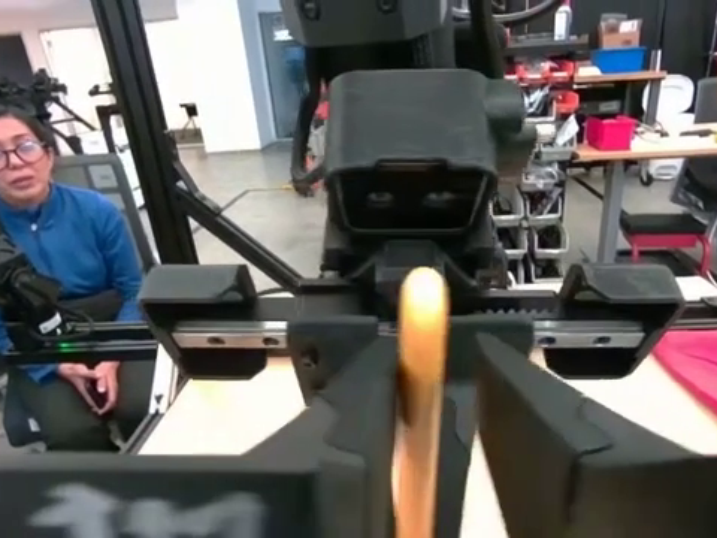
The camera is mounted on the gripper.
distance the seated person at [35, 238] to the spot at [405, 226]: 1233 mm.
estimated 3D distance, the spot at [563, 501] to the spot at [562, 148]: 2082 mm.
the spot at [227, 175] → the spot at [151, 275] length: 5207 mm.
depth reading for the seated person at [35, 238]: 1136 mm.
